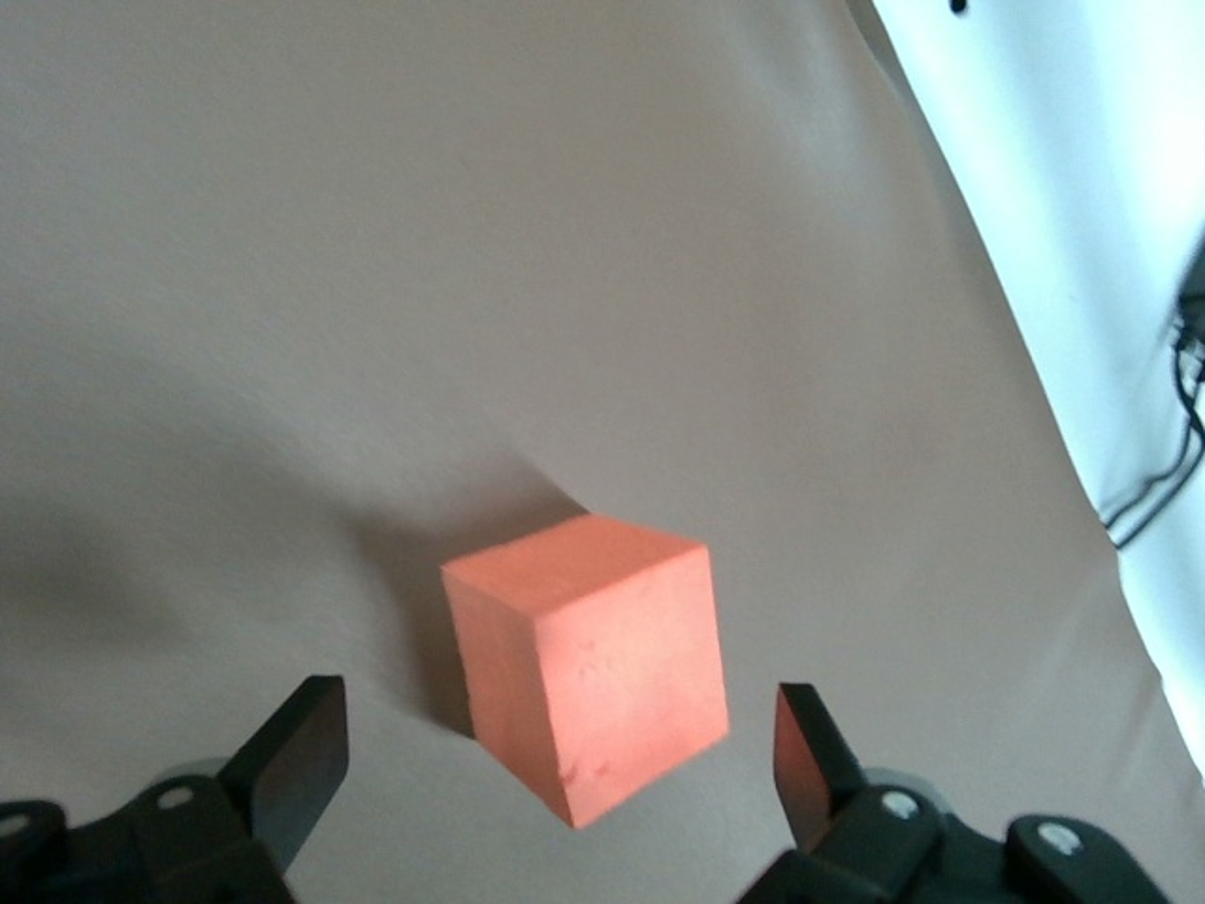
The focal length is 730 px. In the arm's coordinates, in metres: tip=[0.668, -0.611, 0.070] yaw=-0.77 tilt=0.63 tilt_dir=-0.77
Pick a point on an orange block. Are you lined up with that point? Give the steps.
Orange block: at (584, 620)
Spot straight below the gripper: (511, 701)
Gap right in the image ~ 0.014 m
Gap up in the image ~ 0.021 m
Image right, in the arm's axes = (cos(yaw), sin(yaw)) = (cos(-0.77), sin(-0.77)) = (0.718, -0.696)
Image up, in the arm's axes = (-sin(yaw), cos(yaw)) = (0.696, 0.718)
Move = gap right * image right + gap up * image up = 0.014 * (0.718, -0.696) + 0.021 * (0.696, 0.718) = (0.025, 0.005) m
Target = tip + move = (0.668, -0.611) + (0.025, 0.005) = (0.693, -0.606) m
Distance to move = sqrt(0.025**2 + 0.005**2) = 0.025 m
Lined up (within 0.02 m)? 0.025 >= 0.02, so no
